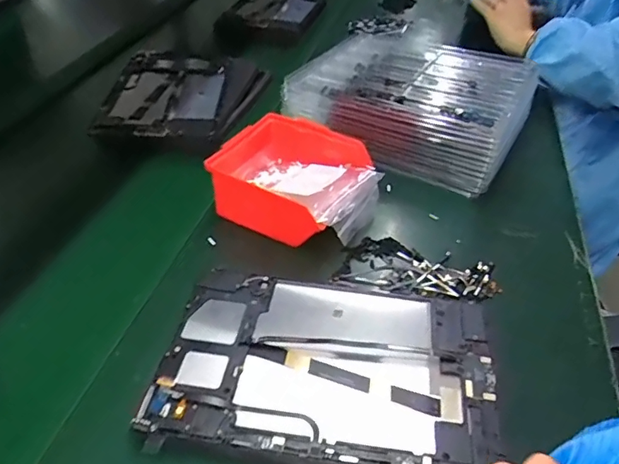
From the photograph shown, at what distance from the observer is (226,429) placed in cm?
33.4

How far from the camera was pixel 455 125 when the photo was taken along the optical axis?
0.538 metres

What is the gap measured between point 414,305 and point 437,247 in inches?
3.74

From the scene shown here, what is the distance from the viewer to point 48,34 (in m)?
1.310

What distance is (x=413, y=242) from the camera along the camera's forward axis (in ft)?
1.654

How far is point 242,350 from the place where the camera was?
38.4 centimetres

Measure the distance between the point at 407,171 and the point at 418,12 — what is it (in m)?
0.501

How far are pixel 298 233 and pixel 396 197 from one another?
0.143 metres

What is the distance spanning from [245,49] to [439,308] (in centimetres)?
63.5

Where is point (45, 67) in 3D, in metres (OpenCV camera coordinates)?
(-0.638, -0.399, 1.253)

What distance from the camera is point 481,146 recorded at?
52.8 cm

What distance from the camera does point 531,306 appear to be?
0.451m

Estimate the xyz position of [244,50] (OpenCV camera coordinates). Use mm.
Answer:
(-111, -312, 874)

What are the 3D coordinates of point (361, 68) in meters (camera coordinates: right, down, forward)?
(0.068, -0.215, 0.660)

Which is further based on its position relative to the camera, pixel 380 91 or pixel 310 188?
pixel 380 91

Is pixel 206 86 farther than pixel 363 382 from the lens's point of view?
Yes

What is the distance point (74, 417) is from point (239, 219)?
8.79 inches

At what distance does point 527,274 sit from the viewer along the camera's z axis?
18.97 inches

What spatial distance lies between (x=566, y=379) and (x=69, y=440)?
1.241 ft

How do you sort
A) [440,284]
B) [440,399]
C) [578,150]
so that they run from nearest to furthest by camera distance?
[440,399] → [440,284] → [578,150]

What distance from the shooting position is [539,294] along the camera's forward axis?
461 millimetres

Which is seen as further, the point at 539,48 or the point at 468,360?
the point at 539,48

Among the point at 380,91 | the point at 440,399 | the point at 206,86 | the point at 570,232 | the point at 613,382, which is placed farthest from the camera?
the point at 206,86
